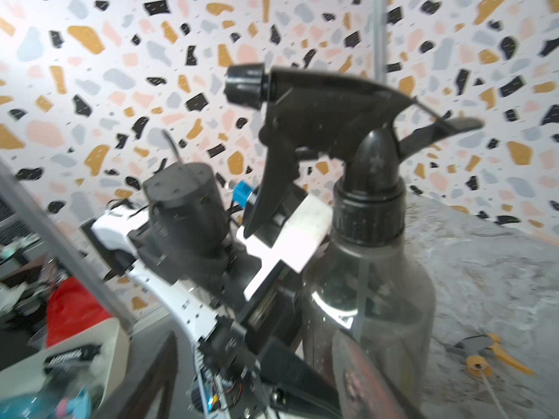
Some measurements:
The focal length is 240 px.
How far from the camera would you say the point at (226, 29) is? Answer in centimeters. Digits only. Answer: 56.3
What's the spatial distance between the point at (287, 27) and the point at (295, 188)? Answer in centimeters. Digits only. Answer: 66.2
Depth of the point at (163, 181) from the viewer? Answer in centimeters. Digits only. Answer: 19.8
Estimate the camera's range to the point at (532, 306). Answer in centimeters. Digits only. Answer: 51.8
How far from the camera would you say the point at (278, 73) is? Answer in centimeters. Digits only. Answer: 9.0
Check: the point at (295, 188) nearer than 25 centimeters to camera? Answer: Yes
